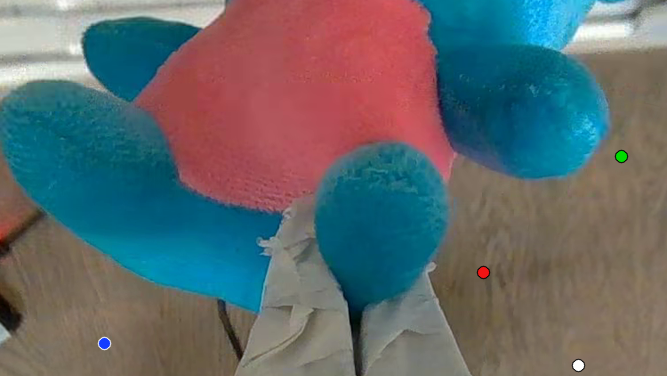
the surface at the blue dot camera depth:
0.62m
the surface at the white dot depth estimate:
0.83m
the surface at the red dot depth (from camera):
0.77m
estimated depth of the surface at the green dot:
0.83m
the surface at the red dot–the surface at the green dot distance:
0.25m
